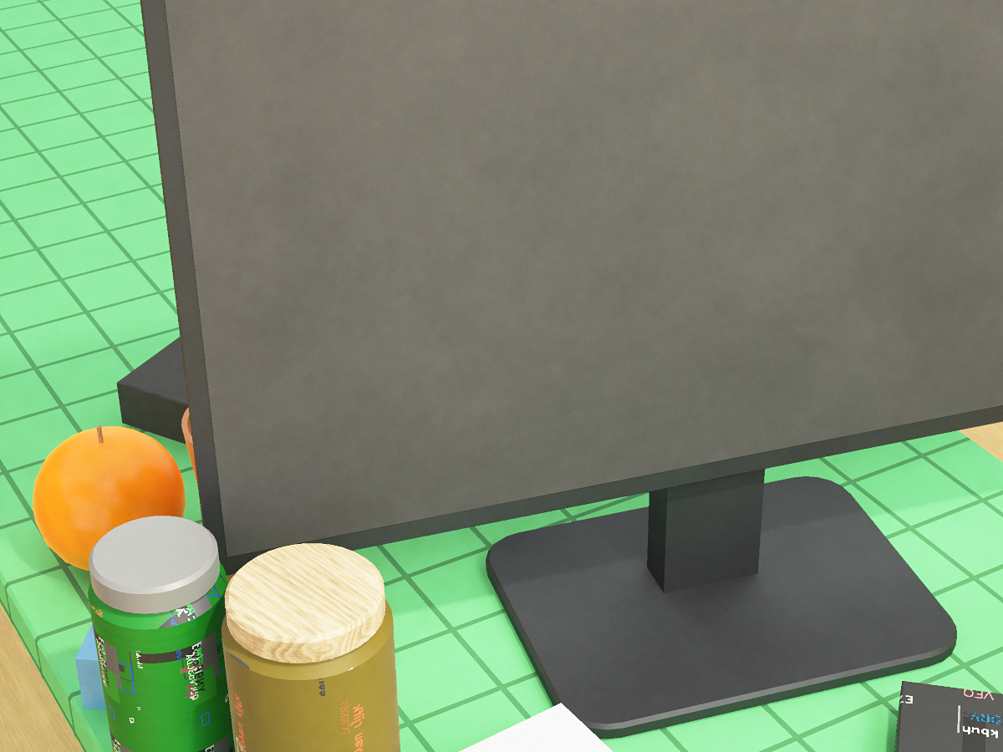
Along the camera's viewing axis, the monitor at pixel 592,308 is 36.4 inches out.
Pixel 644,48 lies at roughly 33.9 inches from the camera.
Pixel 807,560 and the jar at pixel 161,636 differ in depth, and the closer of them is the jar at pixel 161,636.
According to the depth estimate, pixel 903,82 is 35.9 inches from the camera.
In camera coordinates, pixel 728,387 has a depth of 38.3 inches.
